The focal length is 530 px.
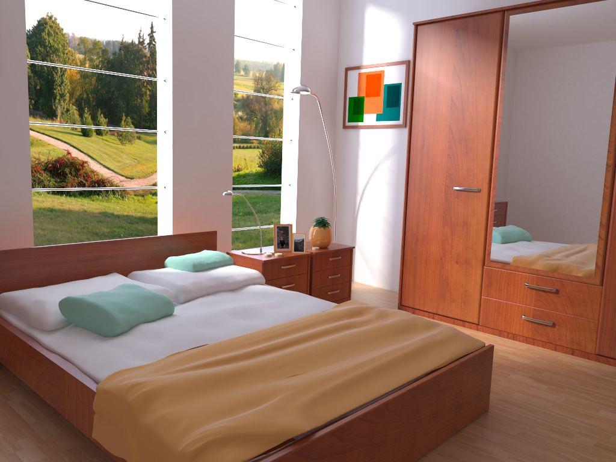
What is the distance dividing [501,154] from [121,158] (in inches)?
149

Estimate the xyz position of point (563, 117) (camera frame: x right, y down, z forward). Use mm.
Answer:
(1424, -636, 2975)

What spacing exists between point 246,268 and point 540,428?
5.81ft

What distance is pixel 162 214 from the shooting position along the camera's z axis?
3.71 meters

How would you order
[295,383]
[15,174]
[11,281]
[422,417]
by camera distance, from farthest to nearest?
[15,174]
[11,281]
[422,417]
[295,383]

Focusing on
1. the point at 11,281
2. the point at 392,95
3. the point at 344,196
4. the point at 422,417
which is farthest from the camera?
the point at 344,196

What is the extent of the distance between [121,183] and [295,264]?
9.06ft

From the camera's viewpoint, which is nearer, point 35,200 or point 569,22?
point 569,22

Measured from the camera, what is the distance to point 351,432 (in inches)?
63.0

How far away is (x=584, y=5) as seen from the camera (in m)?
2.86

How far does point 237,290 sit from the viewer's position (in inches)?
119

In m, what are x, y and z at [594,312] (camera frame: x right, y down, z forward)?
(1.59, 0.45, 2.95)

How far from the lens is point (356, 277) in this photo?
469 cm

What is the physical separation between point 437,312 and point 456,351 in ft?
4.92

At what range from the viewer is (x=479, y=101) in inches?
130

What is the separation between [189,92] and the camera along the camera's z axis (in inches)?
142

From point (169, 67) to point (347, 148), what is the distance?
1.73 metres

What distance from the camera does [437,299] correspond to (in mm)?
3624

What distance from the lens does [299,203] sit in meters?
4.51

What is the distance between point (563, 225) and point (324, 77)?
2.38m

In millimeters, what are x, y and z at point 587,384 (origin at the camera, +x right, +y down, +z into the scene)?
(1385, 762, 2644)

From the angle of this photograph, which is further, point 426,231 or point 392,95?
point 392,95

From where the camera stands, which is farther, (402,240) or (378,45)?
(378,45)
